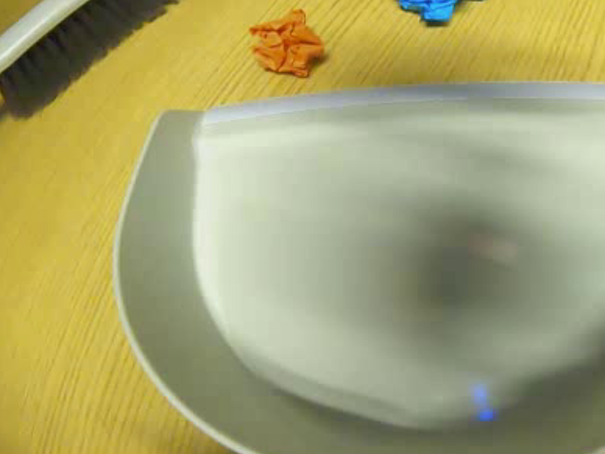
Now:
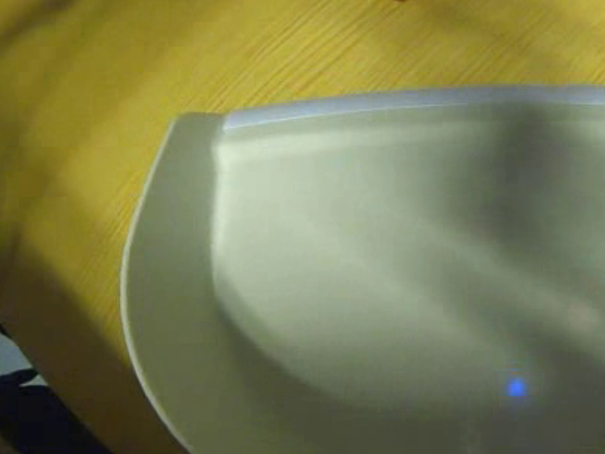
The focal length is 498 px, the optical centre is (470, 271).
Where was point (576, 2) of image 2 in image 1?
[487, 35]
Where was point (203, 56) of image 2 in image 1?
[113, 180]
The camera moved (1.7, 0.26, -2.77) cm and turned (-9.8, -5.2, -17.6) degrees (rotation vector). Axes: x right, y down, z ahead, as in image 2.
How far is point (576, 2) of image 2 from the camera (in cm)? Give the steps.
Match in image 1: (487, 35)
Lens distortion: too large to triangulate
Depth ≈ 22.1 cm
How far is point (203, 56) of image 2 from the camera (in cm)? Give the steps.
Match in image 1: (113, 180)
Lens distortion: too large to triangulate
Depth ≈ 21.2 cm
